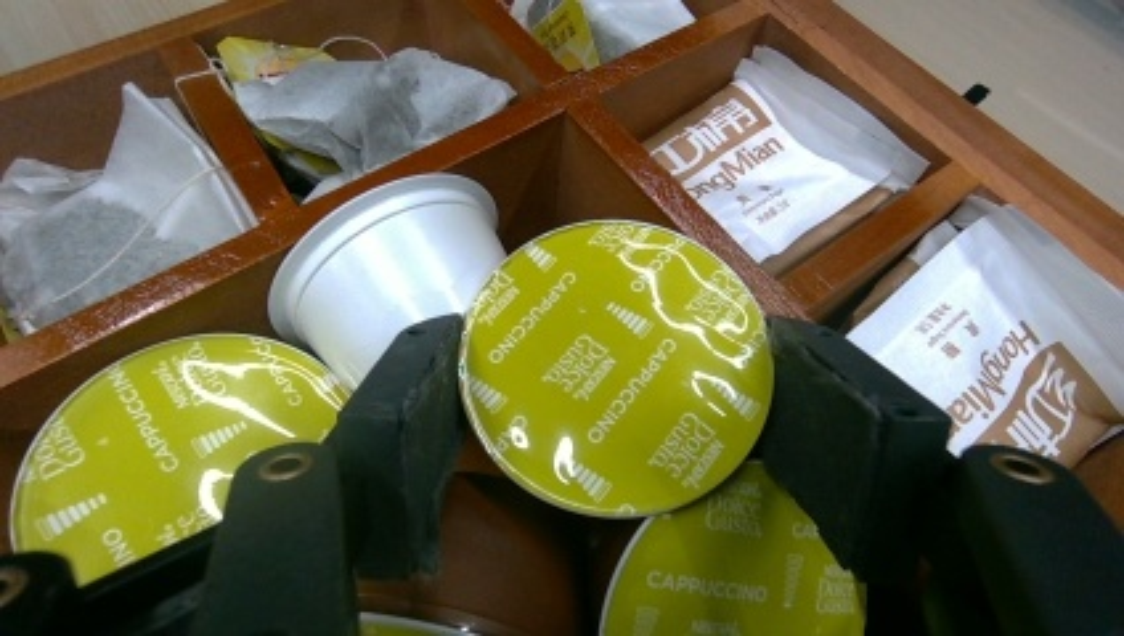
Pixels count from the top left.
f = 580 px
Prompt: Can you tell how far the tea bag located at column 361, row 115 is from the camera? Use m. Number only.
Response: 0.118

